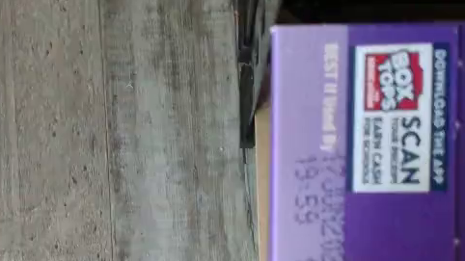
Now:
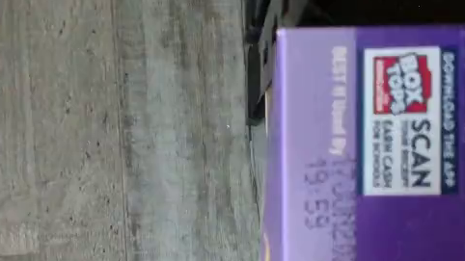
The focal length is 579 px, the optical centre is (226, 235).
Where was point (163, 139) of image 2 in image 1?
[153, 163]
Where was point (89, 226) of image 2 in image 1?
[75, 255]
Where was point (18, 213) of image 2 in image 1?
[1, 241]
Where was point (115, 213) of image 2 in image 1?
[102, 240]
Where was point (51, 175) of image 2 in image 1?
[36, 201]
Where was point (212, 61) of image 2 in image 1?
[205, 81]
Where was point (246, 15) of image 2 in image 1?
[239, 34]
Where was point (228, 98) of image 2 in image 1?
[221, 120]
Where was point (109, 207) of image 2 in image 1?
[96, 234]
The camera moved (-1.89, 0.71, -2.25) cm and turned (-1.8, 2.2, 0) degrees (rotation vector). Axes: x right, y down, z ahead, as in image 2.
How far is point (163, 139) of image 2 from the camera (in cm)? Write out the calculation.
Match in image 1: (153, 163)
Lens distortion: small
Corrected for the turn = (153, 163) rotated by (1.8, -2.2, 0) degrees = (130, 144)
Disparity in x = 130 - 163 = -33 px
Pixels from centre = 130 - 226 = -96 px
Depth = (focal length * move right - pixels from centre * move ahead) / disparity = (579 * (-1.89) - (-96) * (-2.25)) / (-33) = (-1094.31 - 216) / (-33) = -1310.31 / (-33) = 39.7 cm
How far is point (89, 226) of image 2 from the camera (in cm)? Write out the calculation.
Match in image 1: (75, 255)
Lens distortion: small
Corrected for the turn = (75, 255) rotated by (1.8, -2.2, 0) degrees = (51, 237)
Disparity in x = 51 - 89 = -38 px
Pixels from centre = 51 - 226 = -175 px
Depth = (focal length * move right - pixels from centre * move ahead) / disparity = (579 * (-1.89) - (-175) * (-2.25)) / (-38) = (-1094.31 - 393.75) / (-38) = -1488.06 / (-38) = 39.2 cm
